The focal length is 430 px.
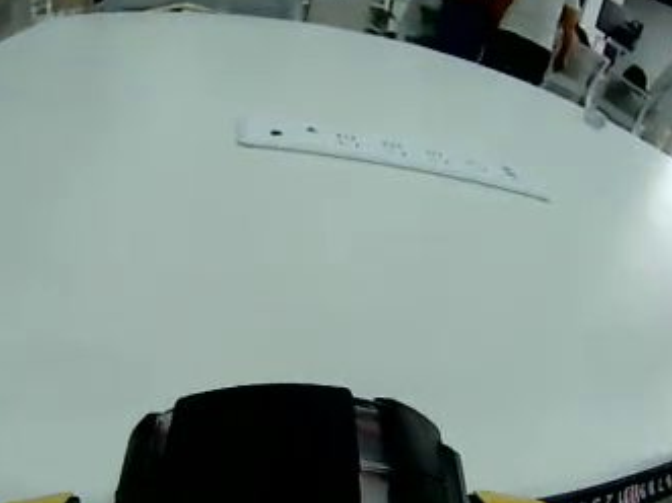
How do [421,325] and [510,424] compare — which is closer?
[510,424]

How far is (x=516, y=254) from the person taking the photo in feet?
0.980

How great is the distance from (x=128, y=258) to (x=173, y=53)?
0.395m

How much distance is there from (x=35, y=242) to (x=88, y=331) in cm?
7.7

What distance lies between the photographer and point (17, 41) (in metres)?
0.490

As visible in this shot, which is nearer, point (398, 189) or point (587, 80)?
point (398, 189)

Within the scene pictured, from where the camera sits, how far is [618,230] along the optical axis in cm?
40.2

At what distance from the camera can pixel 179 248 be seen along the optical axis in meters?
0.220

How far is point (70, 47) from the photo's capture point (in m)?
0.472

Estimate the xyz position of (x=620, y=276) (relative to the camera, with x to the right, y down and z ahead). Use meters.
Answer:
(0.256, 0.016, 0.324)

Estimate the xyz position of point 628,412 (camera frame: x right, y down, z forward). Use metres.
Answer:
(0.183, 0.092, 0.206)

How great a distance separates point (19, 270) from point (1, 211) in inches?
2.46

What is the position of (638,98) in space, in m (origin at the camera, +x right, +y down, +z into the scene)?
(2.721, -1.420, 2.969)

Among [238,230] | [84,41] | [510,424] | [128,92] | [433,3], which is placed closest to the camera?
[510,424]

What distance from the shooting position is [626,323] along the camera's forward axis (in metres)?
0.275

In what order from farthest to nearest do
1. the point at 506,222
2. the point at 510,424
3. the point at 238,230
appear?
the point at 506,222, the point at 238,230, the point at 510,424

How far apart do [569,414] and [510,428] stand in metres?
0.045

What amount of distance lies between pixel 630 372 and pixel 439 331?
15.3 centimetres

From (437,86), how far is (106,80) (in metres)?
0.456

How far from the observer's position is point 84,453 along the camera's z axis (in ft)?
0.416

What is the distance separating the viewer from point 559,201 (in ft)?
1.312

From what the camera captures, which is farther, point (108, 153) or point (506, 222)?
point (506, 222)

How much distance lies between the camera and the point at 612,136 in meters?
0.805
